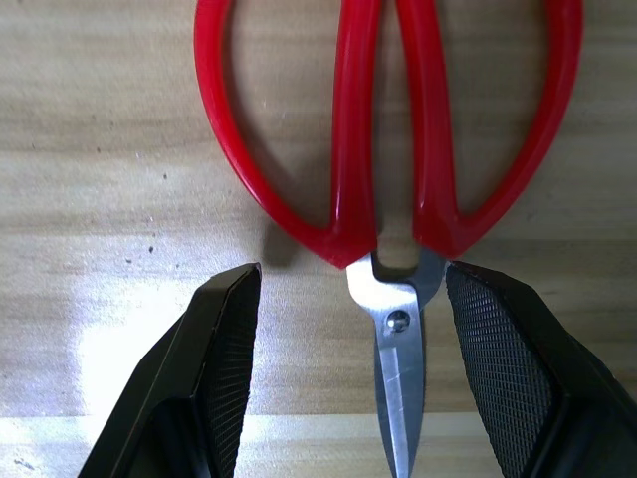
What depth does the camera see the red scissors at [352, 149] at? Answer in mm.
101
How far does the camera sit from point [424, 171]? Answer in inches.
4
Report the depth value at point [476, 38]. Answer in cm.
10
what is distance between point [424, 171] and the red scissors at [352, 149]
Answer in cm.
2
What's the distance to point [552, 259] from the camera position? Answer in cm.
11
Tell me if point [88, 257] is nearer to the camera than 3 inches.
No
